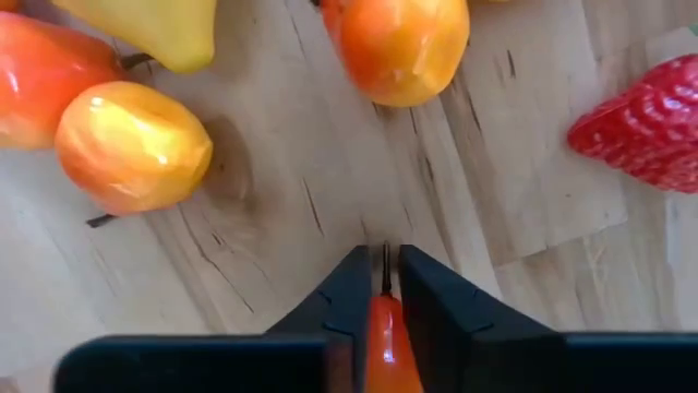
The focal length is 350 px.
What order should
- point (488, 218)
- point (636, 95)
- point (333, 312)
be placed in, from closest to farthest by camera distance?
1. point (333, 312)
2. point (636, 95)
3. point (488, 218)

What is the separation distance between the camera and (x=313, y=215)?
10.7 cm

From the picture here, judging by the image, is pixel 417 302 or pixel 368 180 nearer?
pixel 417 302

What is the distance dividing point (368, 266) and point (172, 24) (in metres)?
0.070

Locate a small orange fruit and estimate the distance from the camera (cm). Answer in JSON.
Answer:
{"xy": [383, 341], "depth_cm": 9.4}

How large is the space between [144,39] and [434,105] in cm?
7.3

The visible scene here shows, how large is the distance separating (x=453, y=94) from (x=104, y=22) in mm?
85

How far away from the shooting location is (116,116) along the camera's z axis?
75 mm

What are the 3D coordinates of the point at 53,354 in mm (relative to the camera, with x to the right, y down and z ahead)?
(-101, 52, 116)

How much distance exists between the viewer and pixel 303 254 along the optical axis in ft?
0.360

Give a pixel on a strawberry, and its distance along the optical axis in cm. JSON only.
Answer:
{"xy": [644, 118], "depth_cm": 8.2}

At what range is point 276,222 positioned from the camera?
0.352 feet

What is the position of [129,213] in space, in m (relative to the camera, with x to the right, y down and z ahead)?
(-0.056, 0.004, 0.087)

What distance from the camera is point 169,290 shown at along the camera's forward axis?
0.112 metres

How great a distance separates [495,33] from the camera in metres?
0.096

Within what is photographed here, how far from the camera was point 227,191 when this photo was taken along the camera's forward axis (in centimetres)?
10.5

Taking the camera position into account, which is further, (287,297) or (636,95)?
(287,297)

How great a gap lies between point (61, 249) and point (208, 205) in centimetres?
4.9

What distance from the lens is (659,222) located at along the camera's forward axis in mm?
108
